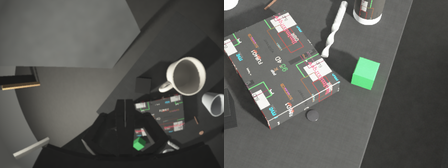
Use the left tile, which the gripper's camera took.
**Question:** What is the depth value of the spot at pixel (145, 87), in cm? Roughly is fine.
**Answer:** It's roughly 29 cm from the lens.

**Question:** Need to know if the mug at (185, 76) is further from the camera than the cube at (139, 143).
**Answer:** no

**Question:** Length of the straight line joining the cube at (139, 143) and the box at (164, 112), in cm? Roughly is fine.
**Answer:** Best guess: 16 cm.

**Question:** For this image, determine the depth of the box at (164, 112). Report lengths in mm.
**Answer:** Looks like 282 mm.

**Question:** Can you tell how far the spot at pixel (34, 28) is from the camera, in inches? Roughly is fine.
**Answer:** The depth is 10 in.

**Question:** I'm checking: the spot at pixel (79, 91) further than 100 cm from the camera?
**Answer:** yes

